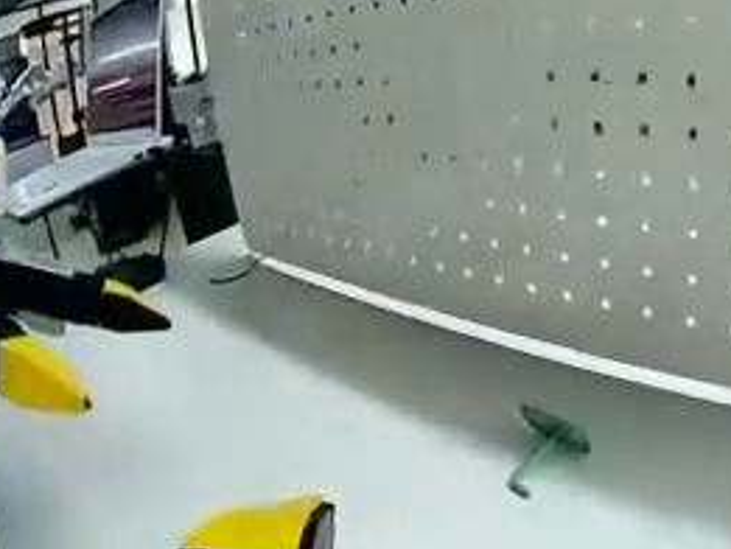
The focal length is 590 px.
Comparing the surface at column 564, row 214 and the surface at column 729, row 1, the smaller distance from the camera belongs to the surface at column 729, row 1.
Looking through the camera, the surface at column 581, row 152 is about 290 mm away.
The surface at column 267, row 93 has a depth from the camera of 495 mm.
The camera is separated from the surface at column 424, row 443 by 323 mm.
In this image, the depth of the surface at column 539, row 152 is roughly 310 mm.
The segment joining the surface at column 539, row 152 and the surface at column 457, row 138 has a length of 58 mm.
From the lens, the surface at column 457, row 138 is about 351 mm away.
